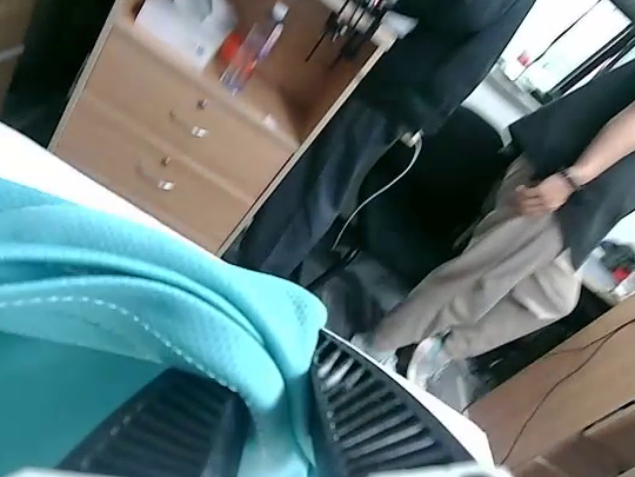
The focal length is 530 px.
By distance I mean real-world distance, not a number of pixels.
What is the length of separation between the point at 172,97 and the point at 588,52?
5.373 feet

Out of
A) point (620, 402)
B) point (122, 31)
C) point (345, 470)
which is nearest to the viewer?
point (345, 470)

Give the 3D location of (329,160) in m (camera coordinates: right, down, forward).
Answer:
(0.032, -0.202, 1.384)

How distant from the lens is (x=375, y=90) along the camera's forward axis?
1.300 m

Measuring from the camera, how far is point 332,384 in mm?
108

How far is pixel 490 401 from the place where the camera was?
1937mm

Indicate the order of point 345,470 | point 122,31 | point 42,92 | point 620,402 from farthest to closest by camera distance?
point 42,92
point 620,402
point 122,31
point 345,470

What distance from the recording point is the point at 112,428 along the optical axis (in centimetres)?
9.0

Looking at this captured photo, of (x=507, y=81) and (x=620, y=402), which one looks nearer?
(x=620, y=402)

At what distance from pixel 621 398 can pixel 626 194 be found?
574 mm

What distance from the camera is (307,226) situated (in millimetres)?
1494

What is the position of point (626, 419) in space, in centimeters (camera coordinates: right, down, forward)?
(86.4, 50.7, 148.0)

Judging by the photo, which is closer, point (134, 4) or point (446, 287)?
point (134, 4)

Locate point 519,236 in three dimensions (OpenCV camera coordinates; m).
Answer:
(0.566, -0.006, 1.494)

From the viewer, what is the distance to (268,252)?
155.6 centimetres

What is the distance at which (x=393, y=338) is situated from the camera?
69.81 inches

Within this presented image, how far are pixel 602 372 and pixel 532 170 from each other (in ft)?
2.144

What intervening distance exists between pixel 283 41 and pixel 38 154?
0.917 metres

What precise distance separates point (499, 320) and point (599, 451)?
467 mm

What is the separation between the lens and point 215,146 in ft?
4.296

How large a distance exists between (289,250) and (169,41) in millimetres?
631

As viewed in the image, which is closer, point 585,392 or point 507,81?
point 585,392

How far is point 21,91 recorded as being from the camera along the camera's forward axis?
5.830 feet
